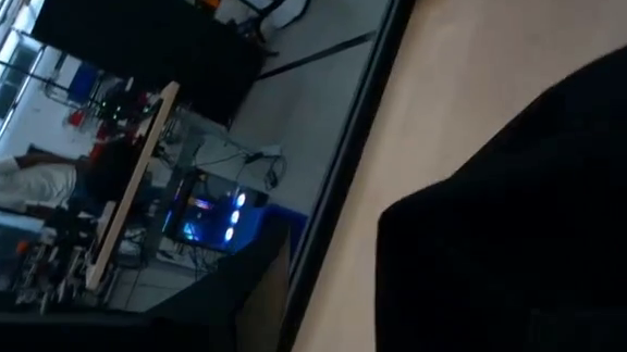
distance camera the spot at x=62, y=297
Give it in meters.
~2.045 m
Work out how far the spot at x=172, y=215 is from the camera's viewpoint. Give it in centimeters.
~218.9 cm
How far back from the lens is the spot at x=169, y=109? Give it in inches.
~81.5 in
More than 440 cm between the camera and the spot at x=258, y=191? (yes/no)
no
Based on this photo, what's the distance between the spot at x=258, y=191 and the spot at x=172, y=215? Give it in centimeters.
~56.4 cm
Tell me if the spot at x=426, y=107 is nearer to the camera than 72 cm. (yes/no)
yes
